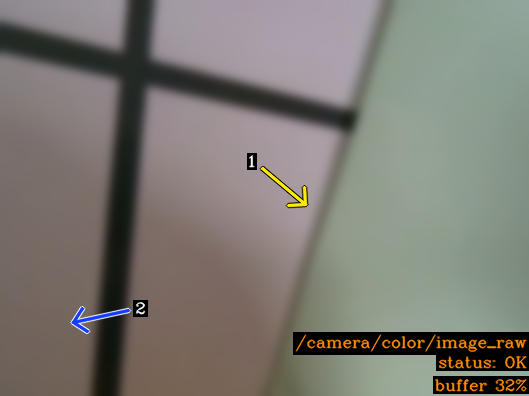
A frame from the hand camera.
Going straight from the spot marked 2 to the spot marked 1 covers 4.1 cm.
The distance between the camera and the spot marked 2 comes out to 7.6 cm.
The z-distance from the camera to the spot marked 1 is 9.4 cm.
